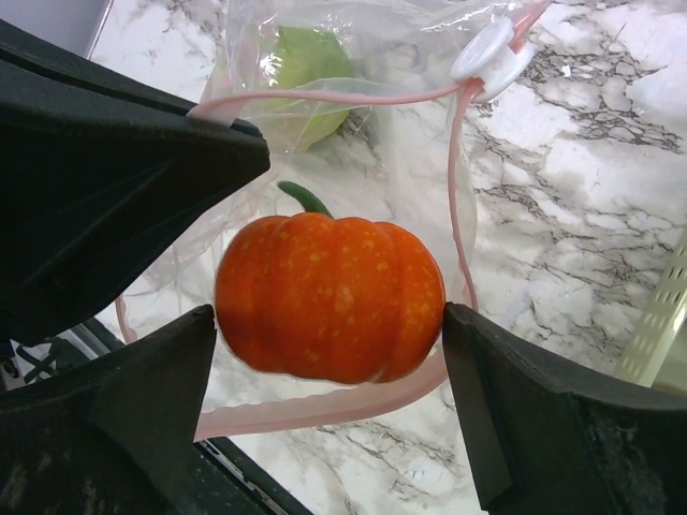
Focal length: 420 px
What distance along the pointing axis separates the jaws from the bag at column 327, row 142?
[1] 9.0 in [2] 4.7 in
Answer: 1
Need the left-right offset of the bag at column 327, row 142 wrt the fingertips.
Answer: Left 0.4 in.
